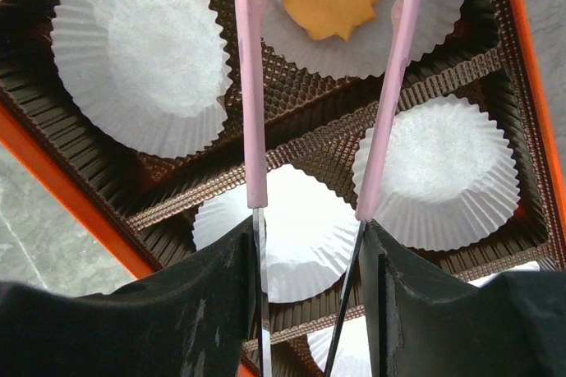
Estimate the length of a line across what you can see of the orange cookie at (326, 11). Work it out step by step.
Physical span ≈ 3.6 cm
Edges: (287, 11), (374, 11)
Span in pixels = 374 - 287 = 87 px
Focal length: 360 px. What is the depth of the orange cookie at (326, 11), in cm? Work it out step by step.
Depth = focal length · physical span / span in pixels = 360 · 3.6 / 87 = 14.9 cm
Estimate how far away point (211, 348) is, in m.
0.07
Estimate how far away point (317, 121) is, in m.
0.16
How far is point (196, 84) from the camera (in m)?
0.17
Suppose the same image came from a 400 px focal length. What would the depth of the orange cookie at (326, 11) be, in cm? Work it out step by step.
Depth = focal length · physical span / span in pixels = 400 · 3.6 / 87 = 16.6 cm
